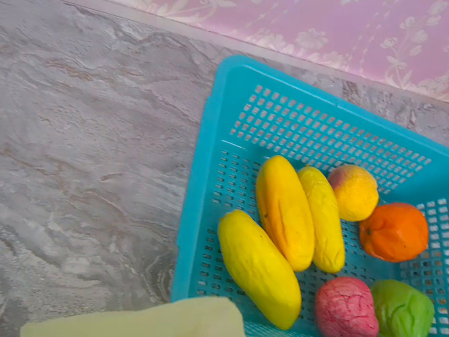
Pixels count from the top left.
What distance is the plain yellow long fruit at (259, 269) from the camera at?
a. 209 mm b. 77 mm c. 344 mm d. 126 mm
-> c.
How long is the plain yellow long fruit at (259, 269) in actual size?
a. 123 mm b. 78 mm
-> a.
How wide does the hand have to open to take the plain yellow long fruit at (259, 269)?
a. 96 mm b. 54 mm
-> b.
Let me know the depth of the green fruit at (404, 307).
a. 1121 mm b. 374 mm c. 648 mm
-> b.
